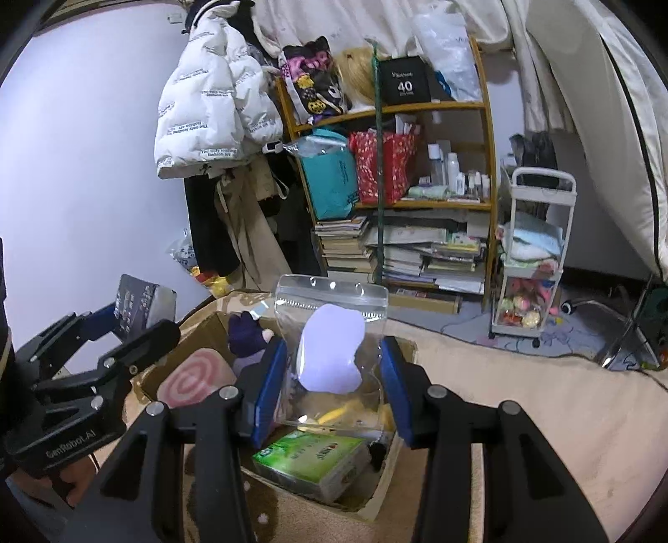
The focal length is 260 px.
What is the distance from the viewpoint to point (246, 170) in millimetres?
945

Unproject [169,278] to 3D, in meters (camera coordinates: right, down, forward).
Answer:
(-0.804, 0.007, 1.085)

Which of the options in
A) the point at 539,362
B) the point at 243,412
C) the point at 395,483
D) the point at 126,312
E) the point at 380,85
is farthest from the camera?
the point at 380,85

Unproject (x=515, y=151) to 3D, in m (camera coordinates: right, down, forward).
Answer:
(0.542, -0.372, 0.554)

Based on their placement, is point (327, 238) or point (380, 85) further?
point (327, 238)

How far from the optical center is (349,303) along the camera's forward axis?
0.417ft

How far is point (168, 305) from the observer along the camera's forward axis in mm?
126

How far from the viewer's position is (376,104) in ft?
2.140

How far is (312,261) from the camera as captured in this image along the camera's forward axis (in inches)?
46.84

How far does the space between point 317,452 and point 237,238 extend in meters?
1.027

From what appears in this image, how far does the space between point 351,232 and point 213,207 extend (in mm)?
564

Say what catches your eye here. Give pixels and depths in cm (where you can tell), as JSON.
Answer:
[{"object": "green tissue pack", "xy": [313, 464], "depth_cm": 13.5}, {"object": "clear zip pouch", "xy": [332, 355]}]

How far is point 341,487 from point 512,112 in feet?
3.778

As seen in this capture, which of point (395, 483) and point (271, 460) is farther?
point (395, 483)

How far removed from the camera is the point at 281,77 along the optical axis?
0.717m

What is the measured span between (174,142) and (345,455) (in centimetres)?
83.1

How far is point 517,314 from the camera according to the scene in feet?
2.380

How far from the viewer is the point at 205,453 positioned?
0.154 feet
